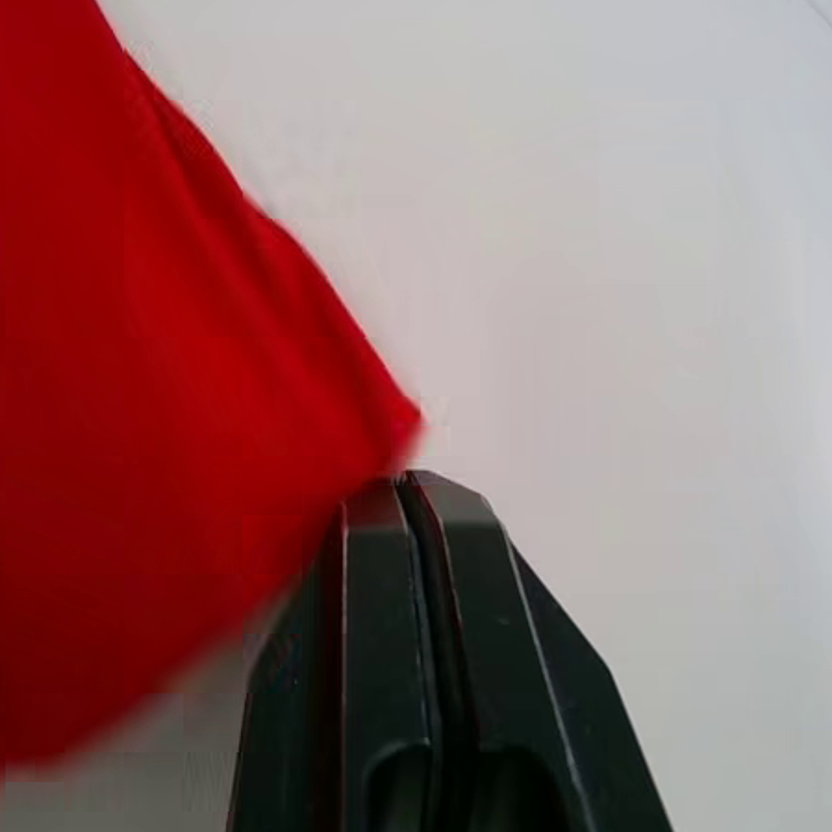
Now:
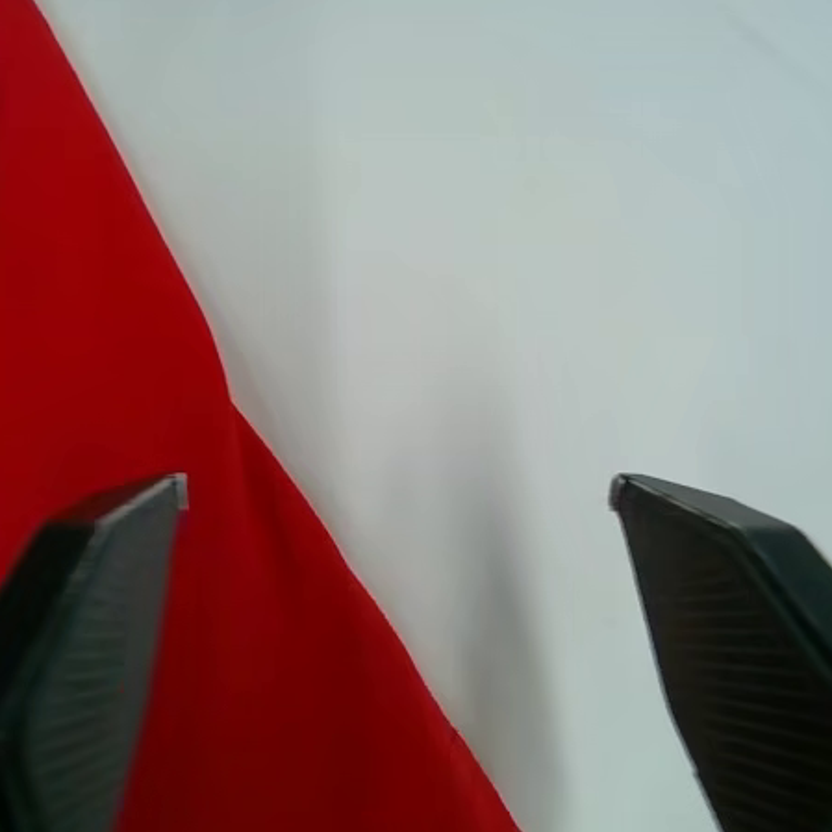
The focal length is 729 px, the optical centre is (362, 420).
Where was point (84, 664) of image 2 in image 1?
on the gripper
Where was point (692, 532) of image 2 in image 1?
on the gripper
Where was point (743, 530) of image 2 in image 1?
on the gripper
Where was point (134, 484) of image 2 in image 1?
on the gripper
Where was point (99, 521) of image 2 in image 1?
on the gripper
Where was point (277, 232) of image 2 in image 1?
out of view
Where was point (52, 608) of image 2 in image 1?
on the gripper
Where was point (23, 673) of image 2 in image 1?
on the gripper
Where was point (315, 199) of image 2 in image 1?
out of view
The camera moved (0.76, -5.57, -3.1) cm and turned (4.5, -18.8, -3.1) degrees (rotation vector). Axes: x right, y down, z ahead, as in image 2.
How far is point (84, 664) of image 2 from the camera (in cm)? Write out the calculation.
Same point in image 1: it moves with the camera, so can't triangulate
Depth by eye ≈ 6.5 cm
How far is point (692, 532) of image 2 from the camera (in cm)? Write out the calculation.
Same point in image 1: it moves with the camera, so can't triangulate
Depth by eye ≈ 7.8 cm
